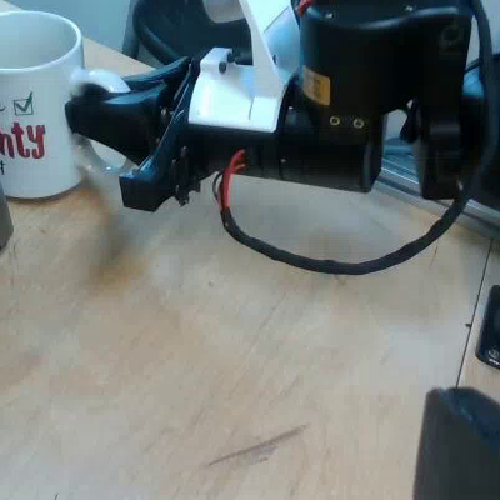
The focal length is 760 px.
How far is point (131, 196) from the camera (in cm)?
40.5
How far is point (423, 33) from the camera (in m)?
0.331
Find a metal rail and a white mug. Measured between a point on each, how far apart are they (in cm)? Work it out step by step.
Metal rail: at (479, 218), depth ≈ 59.1 cm
White mug: at (15, 103), depth ≈ 44.9 cm
Offset across the image ≈ 33.6 cm
Depth offset = 59.1 - 44.9 = 14.2 cm
Straight-line distance = sqrt(offset across the image^2 + depth offset^2) = sqrt(33.6^2 + 14.2^2) = 36.5 cm
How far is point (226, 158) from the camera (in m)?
0.416
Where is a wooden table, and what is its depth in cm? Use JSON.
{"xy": [196, 365], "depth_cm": 45.0}
